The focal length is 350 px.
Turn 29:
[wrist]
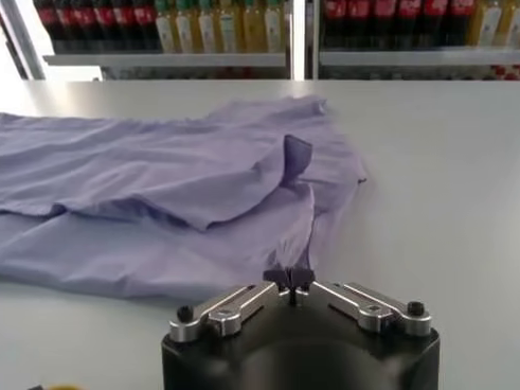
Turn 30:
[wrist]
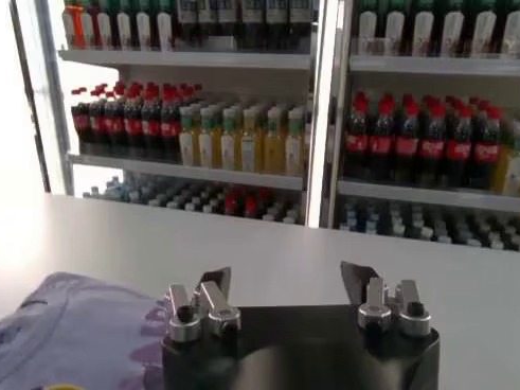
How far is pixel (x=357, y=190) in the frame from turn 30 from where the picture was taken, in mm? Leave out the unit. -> 1032
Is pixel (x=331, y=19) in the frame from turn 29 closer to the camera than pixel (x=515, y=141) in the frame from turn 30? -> No.
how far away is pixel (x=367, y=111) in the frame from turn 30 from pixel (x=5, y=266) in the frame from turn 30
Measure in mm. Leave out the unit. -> 914
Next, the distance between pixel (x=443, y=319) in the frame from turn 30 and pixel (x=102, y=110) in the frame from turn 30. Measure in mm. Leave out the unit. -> 1234
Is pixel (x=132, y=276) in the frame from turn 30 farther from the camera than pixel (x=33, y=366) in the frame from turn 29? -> Yes.
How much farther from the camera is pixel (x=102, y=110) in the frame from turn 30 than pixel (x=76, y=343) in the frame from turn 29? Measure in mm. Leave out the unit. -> 1007
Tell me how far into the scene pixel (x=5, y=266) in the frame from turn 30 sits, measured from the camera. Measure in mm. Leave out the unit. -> 465
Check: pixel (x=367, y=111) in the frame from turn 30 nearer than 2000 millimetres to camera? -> Yes.
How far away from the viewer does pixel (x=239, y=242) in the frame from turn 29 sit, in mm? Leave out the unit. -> 300
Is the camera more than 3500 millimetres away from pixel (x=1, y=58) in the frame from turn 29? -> No.
